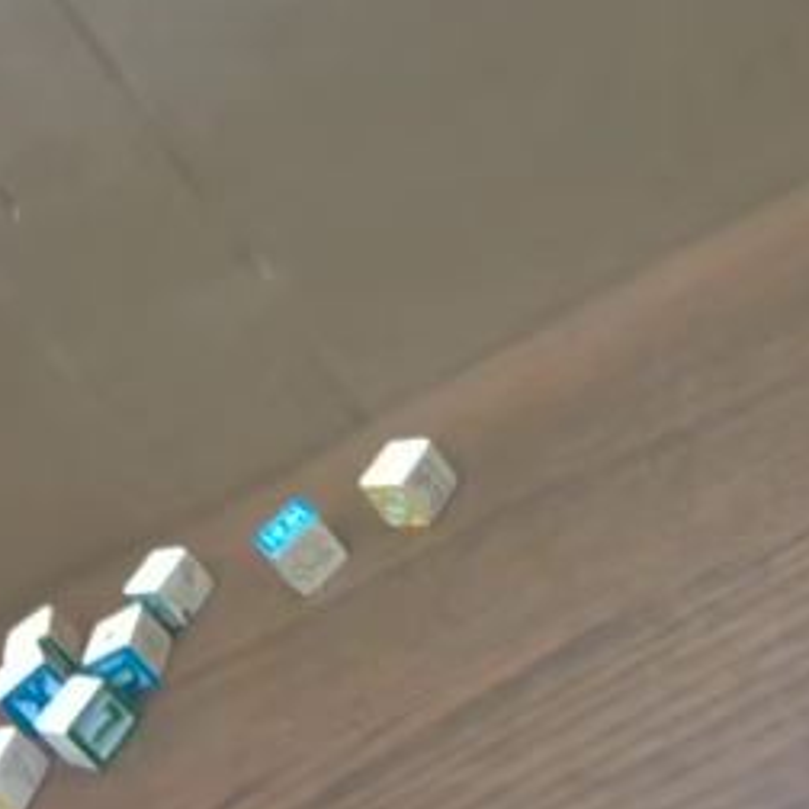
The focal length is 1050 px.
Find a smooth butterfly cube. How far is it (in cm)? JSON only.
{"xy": [296, 544], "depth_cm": 50.8}
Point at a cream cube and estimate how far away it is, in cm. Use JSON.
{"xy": [412, 479], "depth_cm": 50.1}
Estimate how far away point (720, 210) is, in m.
0.596
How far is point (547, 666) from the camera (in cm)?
38.0
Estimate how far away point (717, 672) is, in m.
0.335
